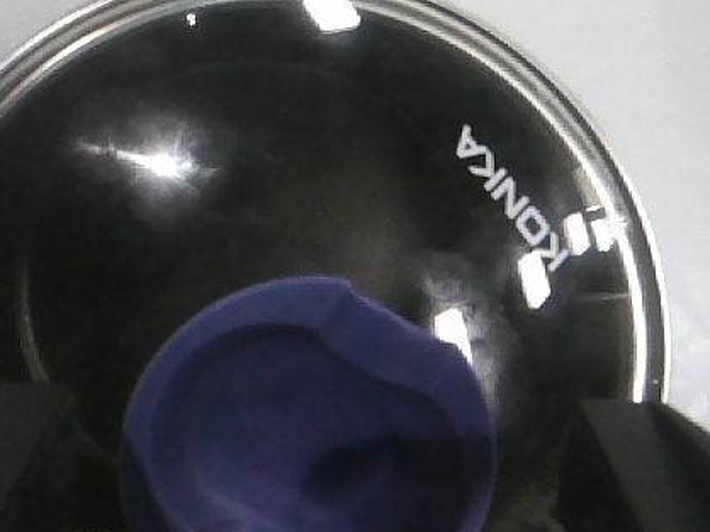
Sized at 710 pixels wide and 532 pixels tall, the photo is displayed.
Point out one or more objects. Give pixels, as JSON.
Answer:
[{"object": "lid", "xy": [298, 143]}]

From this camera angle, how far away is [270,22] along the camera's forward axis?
0.170 meters

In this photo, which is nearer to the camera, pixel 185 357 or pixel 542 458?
pixel 185 357

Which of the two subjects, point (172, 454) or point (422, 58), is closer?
point (172, 454)

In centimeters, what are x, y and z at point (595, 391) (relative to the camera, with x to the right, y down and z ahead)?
(5.4, 2.8, 19.0)

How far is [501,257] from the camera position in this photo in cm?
17.7

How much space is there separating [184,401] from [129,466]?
0.014 metres

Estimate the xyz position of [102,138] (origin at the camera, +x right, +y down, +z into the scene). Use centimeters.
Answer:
(-5.3, -2.7, 17.4)

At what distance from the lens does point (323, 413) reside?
139 millimetres

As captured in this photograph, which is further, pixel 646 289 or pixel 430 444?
pixel 646 289

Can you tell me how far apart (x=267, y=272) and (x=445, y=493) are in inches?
2.42

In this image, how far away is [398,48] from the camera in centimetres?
17.3

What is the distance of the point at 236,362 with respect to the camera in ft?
0.439

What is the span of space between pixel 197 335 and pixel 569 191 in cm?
9.1

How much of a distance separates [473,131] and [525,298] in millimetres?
37

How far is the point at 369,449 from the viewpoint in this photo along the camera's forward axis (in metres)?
0.141

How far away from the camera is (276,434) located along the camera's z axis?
0.138 metres

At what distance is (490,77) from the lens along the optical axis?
0.576ft
